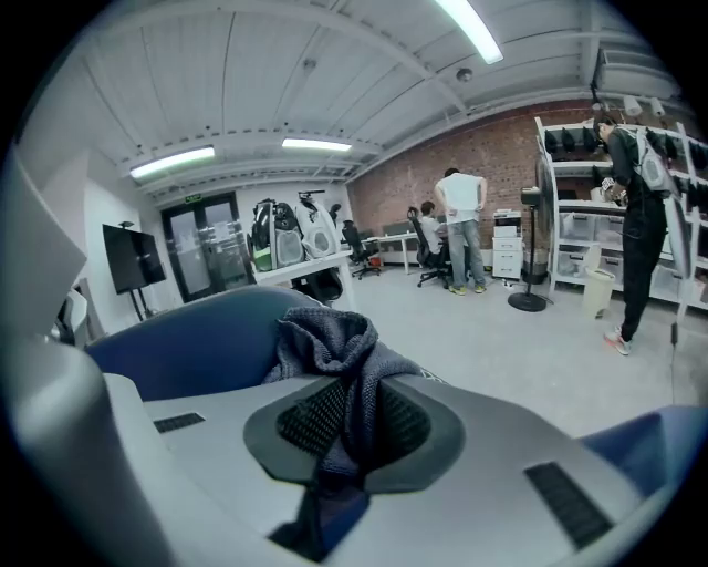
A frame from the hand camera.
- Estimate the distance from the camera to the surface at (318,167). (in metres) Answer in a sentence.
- In this image, the depth of the surface at (318,167) is roughly 3.70 m.
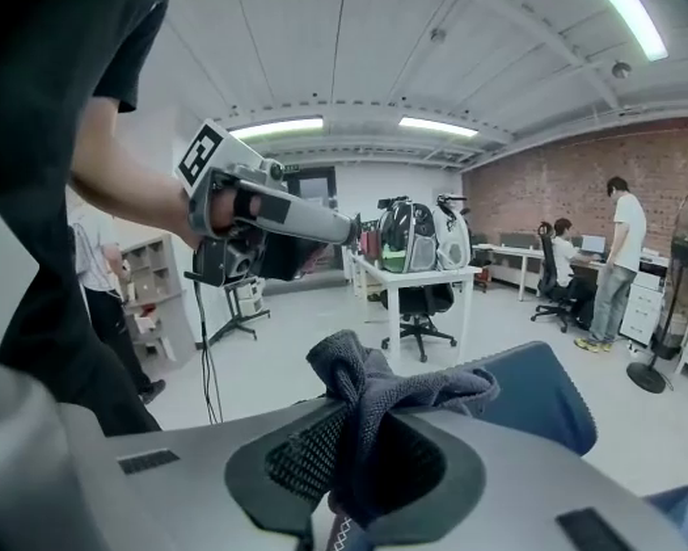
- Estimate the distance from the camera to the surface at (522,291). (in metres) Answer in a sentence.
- In this image, the depth of the surface at (522,291) is roughly 2.38 m.
